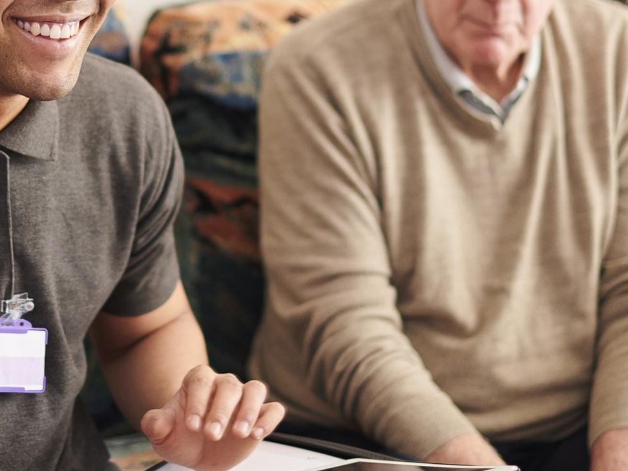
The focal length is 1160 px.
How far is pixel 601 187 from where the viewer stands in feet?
6.34

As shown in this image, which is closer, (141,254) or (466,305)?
(141,254)

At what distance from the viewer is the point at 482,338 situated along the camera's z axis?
6.13 feet

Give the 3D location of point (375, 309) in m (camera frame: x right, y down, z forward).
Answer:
(0.09, 0.11, 1.78)

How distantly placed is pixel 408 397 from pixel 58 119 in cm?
65

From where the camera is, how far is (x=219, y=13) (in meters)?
2.11

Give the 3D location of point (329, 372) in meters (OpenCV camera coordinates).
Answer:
(0.02, 0.21, 1.79)

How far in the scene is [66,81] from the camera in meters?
1.30

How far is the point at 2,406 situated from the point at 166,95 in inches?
32.7

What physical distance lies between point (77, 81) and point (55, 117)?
7 cm

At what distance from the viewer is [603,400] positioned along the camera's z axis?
1.83 m

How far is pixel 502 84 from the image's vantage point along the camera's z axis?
1941 millimetres

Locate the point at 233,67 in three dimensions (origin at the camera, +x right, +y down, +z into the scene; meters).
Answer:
(-0.14, -0.30, 2.06)

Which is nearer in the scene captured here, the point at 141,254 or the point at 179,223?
the point at 141,254

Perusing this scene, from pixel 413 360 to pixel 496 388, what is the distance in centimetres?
18

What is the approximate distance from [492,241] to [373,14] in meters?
0.43

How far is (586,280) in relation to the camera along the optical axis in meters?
1.92

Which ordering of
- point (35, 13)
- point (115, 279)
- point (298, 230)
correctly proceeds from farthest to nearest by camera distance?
point (298, 230)
point (115, 279)
point (35, 13)

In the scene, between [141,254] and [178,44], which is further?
[178,44]

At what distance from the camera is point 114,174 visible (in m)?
1.49

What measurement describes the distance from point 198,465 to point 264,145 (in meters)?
0.67

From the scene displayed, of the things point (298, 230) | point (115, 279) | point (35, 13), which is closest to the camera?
point (35, 13)

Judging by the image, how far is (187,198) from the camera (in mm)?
2079
